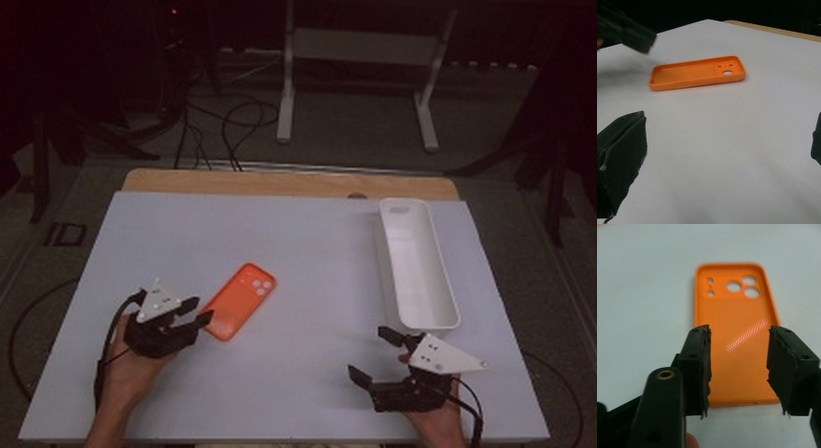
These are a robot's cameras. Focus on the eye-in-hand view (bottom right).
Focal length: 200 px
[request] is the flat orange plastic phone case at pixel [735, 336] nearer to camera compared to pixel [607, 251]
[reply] Yes
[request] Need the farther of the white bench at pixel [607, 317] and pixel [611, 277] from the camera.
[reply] That would be pixel [611, 277].
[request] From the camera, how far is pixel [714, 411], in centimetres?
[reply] That's 14.4 centimetres.
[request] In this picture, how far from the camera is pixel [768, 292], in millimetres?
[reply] That's 207 millimetres.
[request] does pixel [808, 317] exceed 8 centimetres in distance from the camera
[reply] Yes
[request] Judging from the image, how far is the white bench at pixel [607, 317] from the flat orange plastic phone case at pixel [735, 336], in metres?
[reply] It's about 0.123 metres.
